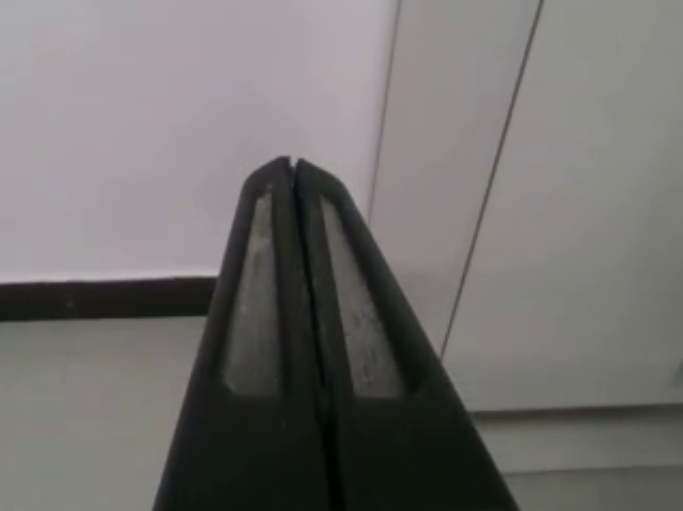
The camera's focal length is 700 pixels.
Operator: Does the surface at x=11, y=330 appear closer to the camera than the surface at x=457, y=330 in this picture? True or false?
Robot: false
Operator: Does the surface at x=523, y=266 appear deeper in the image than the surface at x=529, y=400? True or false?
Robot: false
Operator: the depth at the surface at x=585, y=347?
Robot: 76.2 cm
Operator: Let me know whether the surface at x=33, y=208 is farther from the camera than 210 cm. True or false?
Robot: false
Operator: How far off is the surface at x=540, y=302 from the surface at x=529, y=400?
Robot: 17.1 cm
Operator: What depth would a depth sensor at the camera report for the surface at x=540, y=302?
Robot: 69.5 cm
